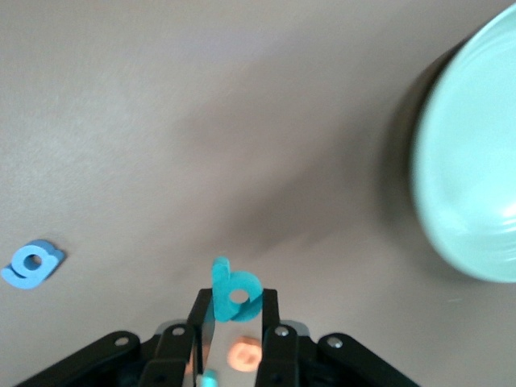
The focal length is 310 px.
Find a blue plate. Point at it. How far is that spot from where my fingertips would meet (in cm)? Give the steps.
Where the fingertips would meet: at (239, 308), depth: about 16.4 cm
Blue plate: at (463, 176), depth: about 23.0 cm
Forward = object depth - fingertip depth = 23.0 - 16.4 = 6.6 cm
Right of the fingertips: about 16.2 cm
Down from the fingertips: about -7.3 cm
Distance = sqrt(forward^2 + right^2 + down^2) = sqrt(6.6^2 + 16.2^2 + (-7.3)^2) = 19.0 cm
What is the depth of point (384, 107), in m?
0.216
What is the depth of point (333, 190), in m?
0.225
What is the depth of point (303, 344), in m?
0.115
